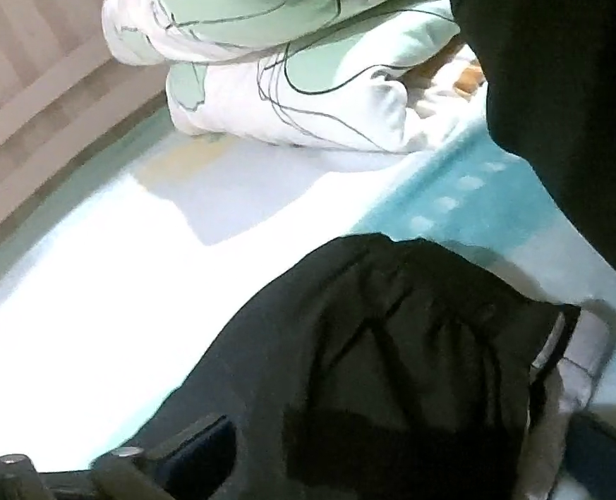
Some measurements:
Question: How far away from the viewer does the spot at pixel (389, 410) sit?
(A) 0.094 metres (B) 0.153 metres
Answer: (B) 0.153 metres

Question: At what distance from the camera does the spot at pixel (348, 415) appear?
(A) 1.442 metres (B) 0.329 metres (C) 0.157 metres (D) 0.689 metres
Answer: (C) 0.157 metres

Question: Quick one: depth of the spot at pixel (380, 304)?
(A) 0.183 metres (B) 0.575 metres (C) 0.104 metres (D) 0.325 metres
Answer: (A) 0.183 metres

